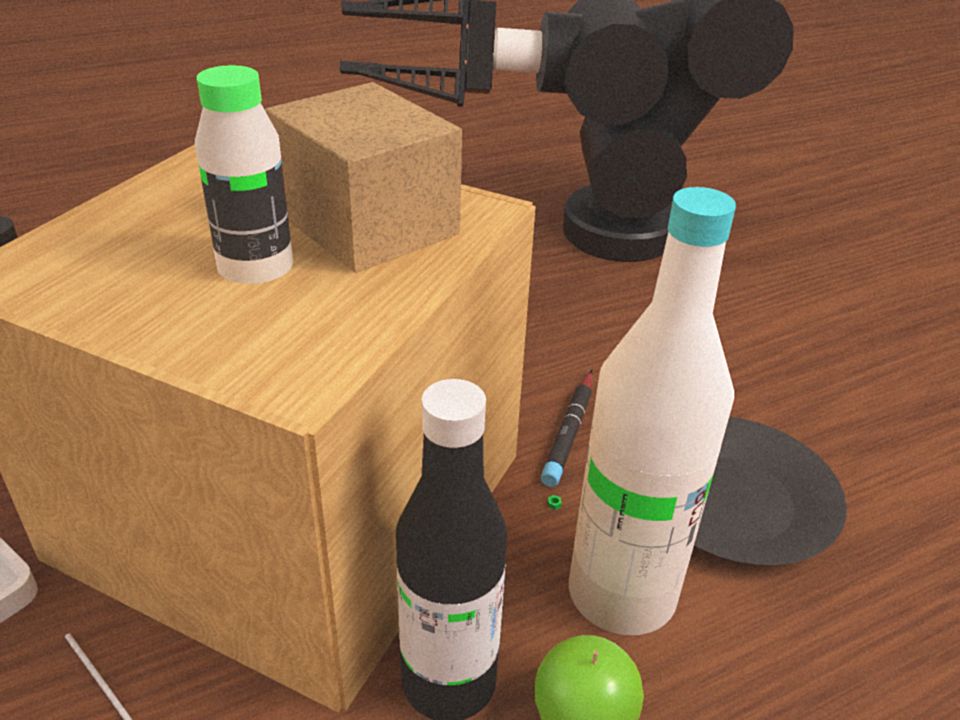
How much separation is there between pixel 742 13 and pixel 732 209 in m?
0.48

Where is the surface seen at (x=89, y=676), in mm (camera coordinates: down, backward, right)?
(198, -542, -244)

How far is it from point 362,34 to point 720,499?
1188 millimetres

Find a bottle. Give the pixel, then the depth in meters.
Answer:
[451, 562], 0.439 meters

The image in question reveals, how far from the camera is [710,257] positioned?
16.86 inches

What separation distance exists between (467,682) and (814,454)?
353mm

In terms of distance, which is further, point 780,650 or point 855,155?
point 855,155

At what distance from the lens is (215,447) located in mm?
427

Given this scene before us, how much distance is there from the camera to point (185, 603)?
542mm

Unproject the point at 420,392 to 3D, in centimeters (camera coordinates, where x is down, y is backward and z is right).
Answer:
(1.8, -48.8, -3.3)

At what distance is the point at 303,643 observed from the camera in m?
0.50

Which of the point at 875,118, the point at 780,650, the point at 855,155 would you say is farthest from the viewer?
the point at 875,118

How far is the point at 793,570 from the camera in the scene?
62.6 centimetres

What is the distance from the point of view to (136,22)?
1.57 metres

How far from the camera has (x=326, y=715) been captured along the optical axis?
20.74 inches

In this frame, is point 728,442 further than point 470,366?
Yes

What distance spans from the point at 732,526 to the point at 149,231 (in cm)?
45.8

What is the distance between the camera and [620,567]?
54.0 centimetres
